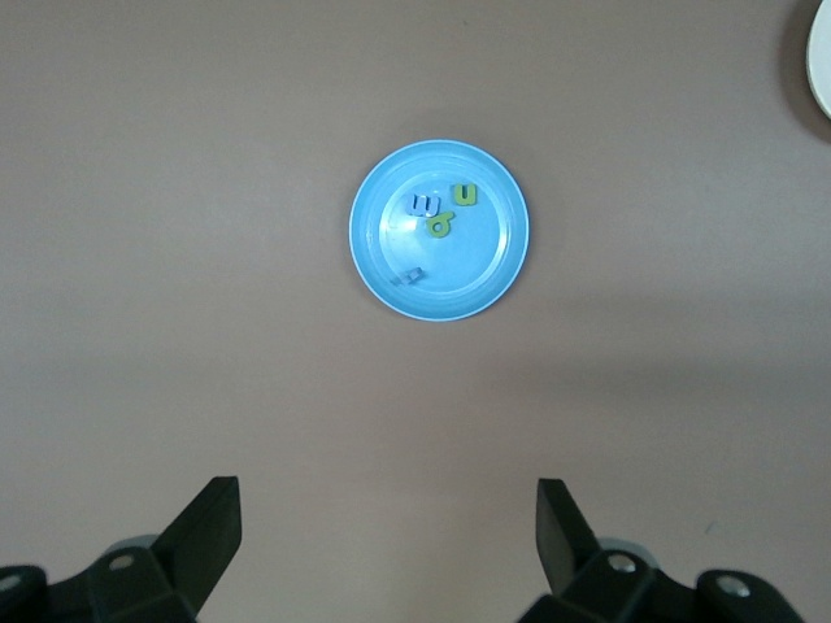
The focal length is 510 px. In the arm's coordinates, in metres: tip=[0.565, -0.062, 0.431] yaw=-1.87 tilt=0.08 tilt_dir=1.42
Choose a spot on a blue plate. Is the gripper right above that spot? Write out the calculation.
Blue plate: pixel (439, 213)
Spot straight below the gripper: (438, 333)
Gap right in the image ≈ 0.002 m
Gap up in the image ≈ 0.138 m
Image right, in the arm's axes = (cos(yaw), sin(yaw)) = (cos(-1.87), sin(-1.87)) = (-0.295, -0.956)
Image up, in the arm's axes = (-sin(yaw), cos(yaw)) = (0.956, -0.295)
Move = gap right × image right + gap up × image up = 0.002 × (-0.295, -0.956) + 0.138 × (0.956, -0.295) = (0.131, -0.043) m
New position = tip + move = (0.565, -0.062) + (0.131, -0.043) = (0.696, -0.105) m
Length of the move = √(0.131² + (-0.043)²) = 0.138 m
Lined up (within 0.02 m)? 0.138 ≥ 0.02, so no
